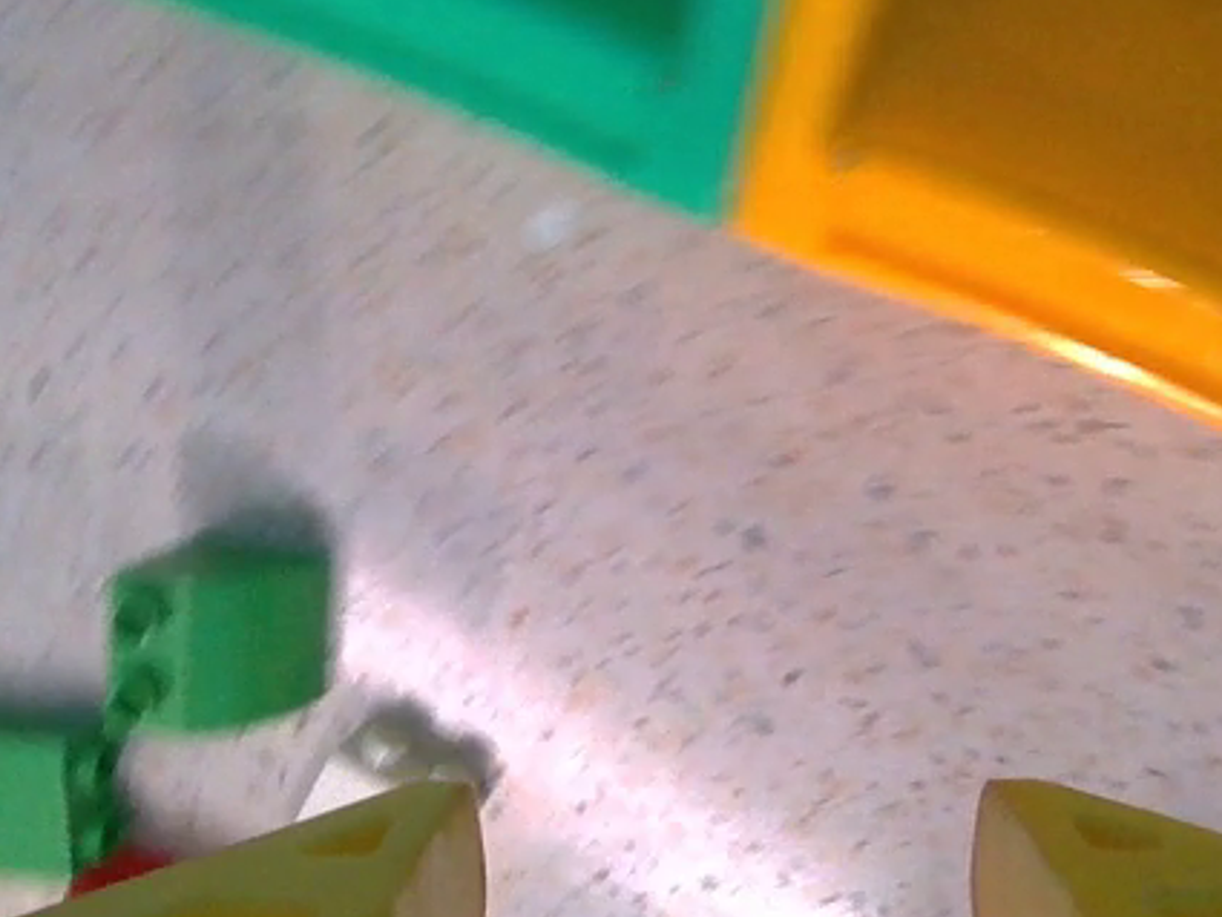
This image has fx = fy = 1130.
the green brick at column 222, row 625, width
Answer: around 42 mm
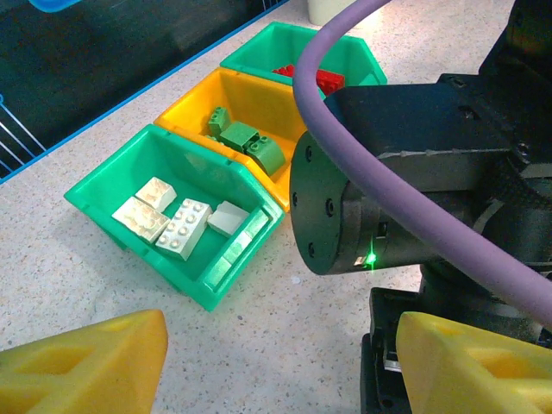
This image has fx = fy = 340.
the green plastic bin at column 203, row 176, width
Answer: around 120 mm
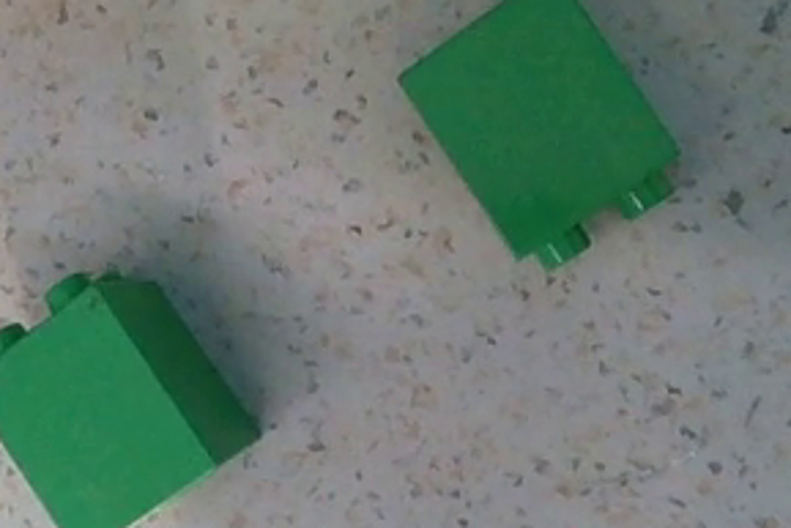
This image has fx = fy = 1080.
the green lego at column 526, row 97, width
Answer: around 31 mm
